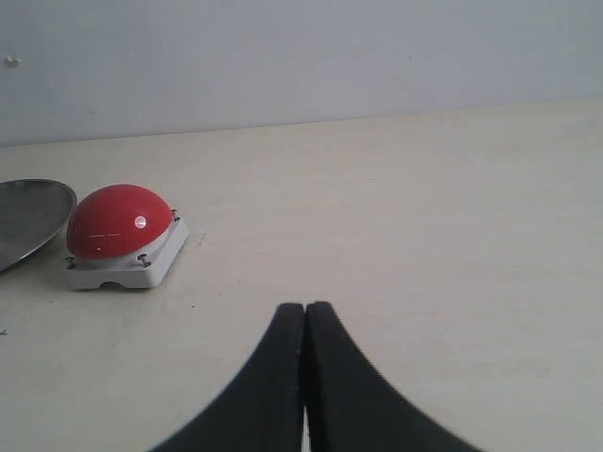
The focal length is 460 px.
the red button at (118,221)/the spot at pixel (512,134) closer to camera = the red button at (118,221)
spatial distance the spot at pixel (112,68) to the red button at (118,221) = 336 mm
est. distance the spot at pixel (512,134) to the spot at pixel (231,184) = 350 mm
